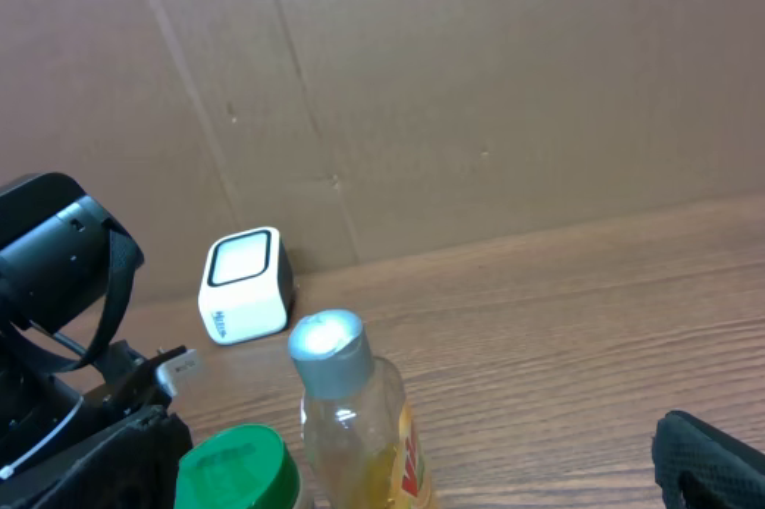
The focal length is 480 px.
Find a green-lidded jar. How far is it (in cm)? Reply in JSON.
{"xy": [241, 483], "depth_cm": 23.5}
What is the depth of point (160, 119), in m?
0.595
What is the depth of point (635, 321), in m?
0.410
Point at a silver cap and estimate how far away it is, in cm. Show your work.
Position in the image: (329, 346)
Edge pixels: (317, 313), (344, 396)
Span in pixels = √((344 - 317)² + (396 - 313)²) = 87 px
Real span ≈ 3.5 cm
Distance from the camera = focal length × real span / span in pixels = 480 × 3.5 / 87 = 19.3 cm
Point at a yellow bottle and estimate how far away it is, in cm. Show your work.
Position in the image: (361, 436)
Edge pixels: (304, 442), (409, 409)
Span in pixels = √((409 - 304)² + (442 - 409)²) = 110 px
Real span ≈ 4.6 cm
Distance from the camera = focal length × real span / span in pixels = 480 × 4.6 / 110 = 20.1 cm
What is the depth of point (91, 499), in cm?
7.1
